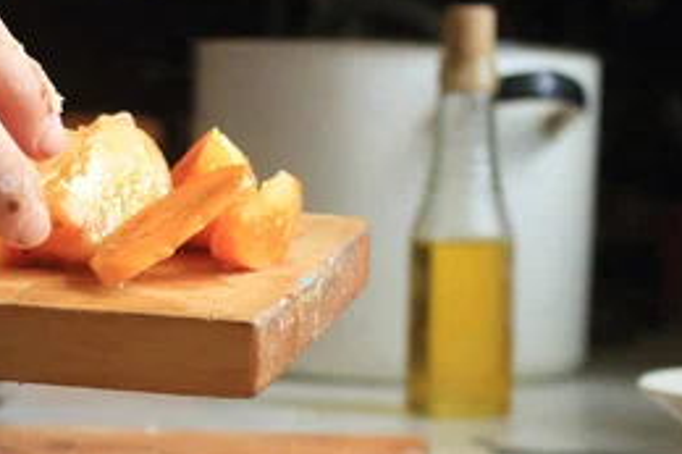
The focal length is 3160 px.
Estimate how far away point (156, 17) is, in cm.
220.9
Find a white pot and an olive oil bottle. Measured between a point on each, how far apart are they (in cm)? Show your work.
White pot: pixel (384, 177), depth ≈ 174.0 cm
Olive oil bottle: pixel (465, 242), depth ≈ 163.3 cm
Difference in the image plane ≈ 5.6 cm
Depth difference = 174.0 - 163.3 = 10.7 cm
Total distance = √(difference in the image plane² + depth difference²) = √(5.6² + 10.7²) = 12.1 cm
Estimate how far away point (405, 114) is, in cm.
173.6
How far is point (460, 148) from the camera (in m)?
1.651
